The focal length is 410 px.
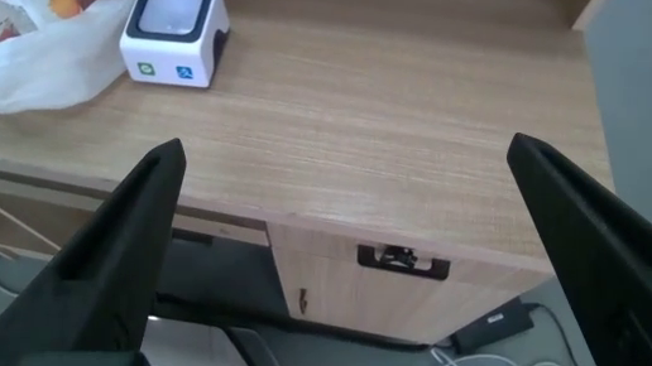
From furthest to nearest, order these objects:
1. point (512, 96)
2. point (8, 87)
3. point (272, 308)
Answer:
point (272, 308) > point (512, 96) > point (8, 87)

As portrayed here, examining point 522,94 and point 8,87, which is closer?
point 8,87

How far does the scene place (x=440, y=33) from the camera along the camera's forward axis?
0.533 metres

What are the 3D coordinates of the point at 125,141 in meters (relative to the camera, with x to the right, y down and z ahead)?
(-0.213, -0.044, 0.431)

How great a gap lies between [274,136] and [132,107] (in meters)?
0.165

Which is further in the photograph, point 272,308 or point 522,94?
point 272,308

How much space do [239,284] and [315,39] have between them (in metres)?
0.707

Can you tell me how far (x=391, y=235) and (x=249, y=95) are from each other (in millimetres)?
222

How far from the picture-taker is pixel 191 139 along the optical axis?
0.437 meters

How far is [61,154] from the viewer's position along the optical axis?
0.420 m

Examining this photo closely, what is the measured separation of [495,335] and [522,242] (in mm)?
854

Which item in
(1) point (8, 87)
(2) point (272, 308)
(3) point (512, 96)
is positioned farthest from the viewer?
(2) point (272, 308)

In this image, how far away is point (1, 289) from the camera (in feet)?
3.414

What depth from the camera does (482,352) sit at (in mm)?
1140

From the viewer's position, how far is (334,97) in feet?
1.549

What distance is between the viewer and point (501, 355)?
1.138 m

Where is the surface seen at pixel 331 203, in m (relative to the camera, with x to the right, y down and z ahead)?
(0.006, 0.021, 0.410)

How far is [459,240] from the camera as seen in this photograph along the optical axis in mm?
406

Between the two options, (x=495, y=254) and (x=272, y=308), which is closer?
(x=495, y=254)

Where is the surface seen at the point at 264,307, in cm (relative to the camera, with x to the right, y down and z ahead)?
(-14.9, 30.2, 100.7)

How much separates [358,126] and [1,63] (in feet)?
1.150

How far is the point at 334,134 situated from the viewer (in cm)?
44.8

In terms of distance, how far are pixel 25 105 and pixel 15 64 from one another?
0.221ft
